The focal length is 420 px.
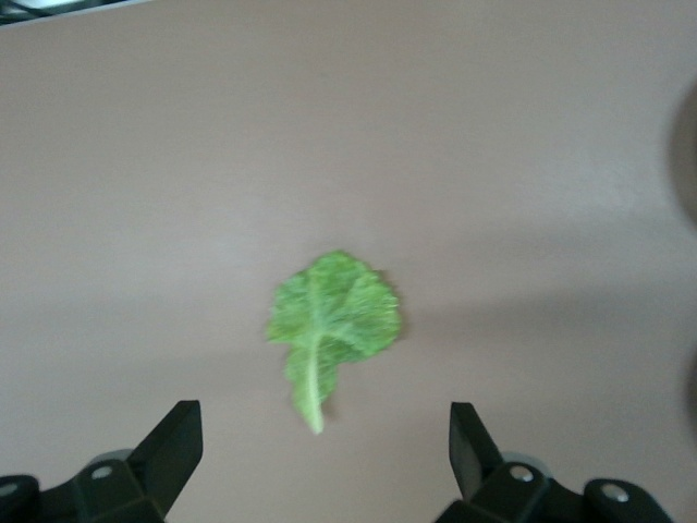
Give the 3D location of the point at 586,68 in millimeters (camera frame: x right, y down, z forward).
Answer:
(218, -185, 390)

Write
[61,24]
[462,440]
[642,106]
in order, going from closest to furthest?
[462,440] < [642,106] < [61,24]

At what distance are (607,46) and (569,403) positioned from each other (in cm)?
33.9

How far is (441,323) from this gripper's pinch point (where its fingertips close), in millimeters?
272

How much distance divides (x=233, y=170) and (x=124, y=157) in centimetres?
12.0

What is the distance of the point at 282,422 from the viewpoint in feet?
1.44

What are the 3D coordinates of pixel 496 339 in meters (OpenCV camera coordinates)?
(0.141, 0.072, 0.413)

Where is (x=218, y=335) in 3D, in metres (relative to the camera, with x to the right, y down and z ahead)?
(-0.140, 0.072, 0.441)

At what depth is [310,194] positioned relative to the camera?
42.2cm

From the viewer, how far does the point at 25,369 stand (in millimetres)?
465

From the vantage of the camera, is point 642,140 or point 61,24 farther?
point 61,24

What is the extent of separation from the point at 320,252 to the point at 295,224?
37 mm

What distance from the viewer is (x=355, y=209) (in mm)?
419

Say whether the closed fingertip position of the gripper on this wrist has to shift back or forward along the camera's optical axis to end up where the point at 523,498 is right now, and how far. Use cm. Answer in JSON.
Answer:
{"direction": "back", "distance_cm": 7.0}

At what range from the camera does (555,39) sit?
1.283ft

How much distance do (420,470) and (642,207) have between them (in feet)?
1.09

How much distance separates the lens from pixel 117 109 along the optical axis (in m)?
0.44

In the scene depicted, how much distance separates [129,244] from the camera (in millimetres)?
444

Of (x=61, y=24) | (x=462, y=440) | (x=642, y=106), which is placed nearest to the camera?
(x=462, y=440)

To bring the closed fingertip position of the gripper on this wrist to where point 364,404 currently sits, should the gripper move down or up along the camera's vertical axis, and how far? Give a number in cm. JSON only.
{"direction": "down", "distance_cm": 7.9}

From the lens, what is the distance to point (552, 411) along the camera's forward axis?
0.41 metres

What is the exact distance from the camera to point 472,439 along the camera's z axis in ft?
0.40

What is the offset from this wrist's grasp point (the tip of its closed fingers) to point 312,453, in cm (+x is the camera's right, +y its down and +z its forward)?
(-3.1, 13.3, 27.4)

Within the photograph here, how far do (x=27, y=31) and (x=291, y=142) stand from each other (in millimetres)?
307

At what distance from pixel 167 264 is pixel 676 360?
1.682 feet

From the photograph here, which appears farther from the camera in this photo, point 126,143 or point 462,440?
point 126,143

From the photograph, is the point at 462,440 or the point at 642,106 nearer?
the point at 462,440
